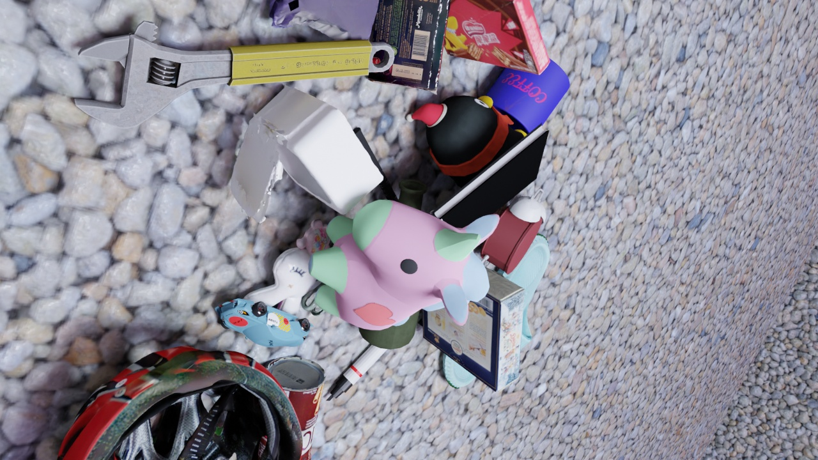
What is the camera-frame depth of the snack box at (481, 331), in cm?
74.6
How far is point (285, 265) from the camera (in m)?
0.615
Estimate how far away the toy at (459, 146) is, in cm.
67.9
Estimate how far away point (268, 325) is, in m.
0.607
